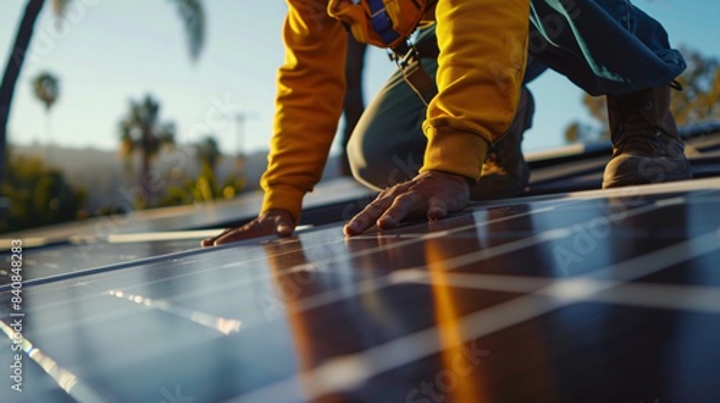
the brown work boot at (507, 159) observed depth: 2.0 metres.
